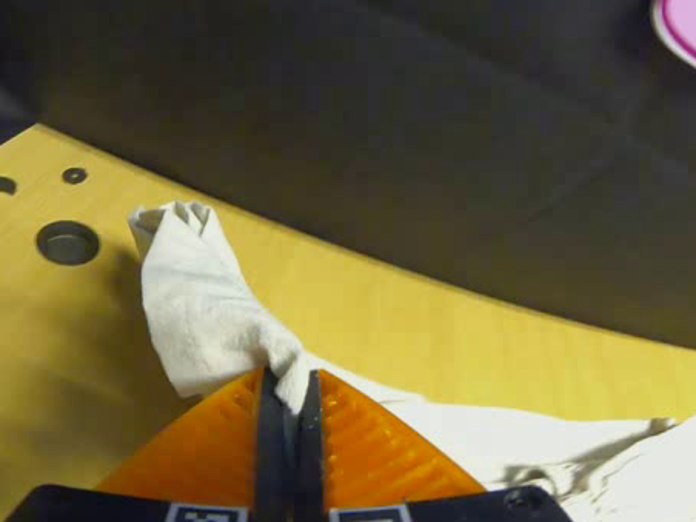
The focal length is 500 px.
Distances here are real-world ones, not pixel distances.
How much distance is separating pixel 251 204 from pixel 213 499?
1.180 feet

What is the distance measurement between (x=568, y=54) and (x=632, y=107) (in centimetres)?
6.0

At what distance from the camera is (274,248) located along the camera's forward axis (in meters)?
0.429

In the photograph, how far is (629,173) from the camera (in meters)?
0.298

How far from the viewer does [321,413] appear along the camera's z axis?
12.1 cm

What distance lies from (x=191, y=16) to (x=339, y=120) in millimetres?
125

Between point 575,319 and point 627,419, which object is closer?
point 627,419

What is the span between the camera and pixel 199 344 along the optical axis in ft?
0.512

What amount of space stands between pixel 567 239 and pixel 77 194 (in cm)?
41.5

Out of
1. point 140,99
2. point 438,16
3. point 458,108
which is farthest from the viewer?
point 140,99

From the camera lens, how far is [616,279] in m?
0.397

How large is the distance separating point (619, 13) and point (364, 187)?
22.6cm

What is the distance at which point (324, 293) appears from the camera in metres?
0.411

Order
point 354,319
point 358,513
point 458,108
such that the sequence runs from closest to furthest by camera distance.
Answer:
point 358,513 → point 458,108 → point 354,319

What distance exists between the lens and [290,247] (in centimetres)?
43.7

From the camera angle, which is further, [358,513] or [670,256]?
[670,256]

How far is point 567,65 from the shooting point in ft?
0.797

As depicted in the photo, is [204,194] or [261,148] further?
[204,194]

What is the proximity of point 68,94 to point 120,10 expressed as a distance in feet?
0.416

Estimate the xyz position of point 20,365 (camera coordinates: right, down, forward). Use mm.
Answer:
(-201, 88, 260)

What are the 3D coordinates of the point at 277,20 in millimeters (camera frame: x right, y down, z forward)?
(-39, -157, 252)

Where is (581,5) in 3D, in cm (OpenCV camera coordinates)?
(13.1, -14.5, 21.0)

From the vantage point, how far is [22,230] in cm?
33.5
